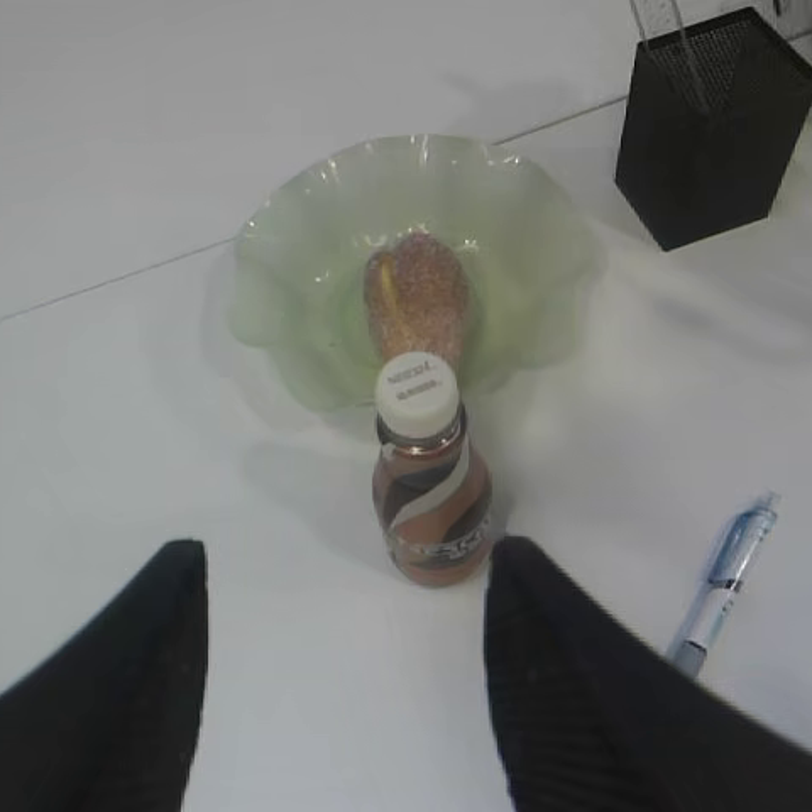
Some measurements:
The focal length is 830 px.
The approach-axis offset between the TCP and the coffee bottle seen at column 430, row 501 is 218 millimeters.
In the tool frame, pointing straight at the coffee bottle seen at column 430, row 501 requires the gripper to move down.
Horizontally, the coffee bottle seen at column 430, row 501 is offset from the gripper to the right.
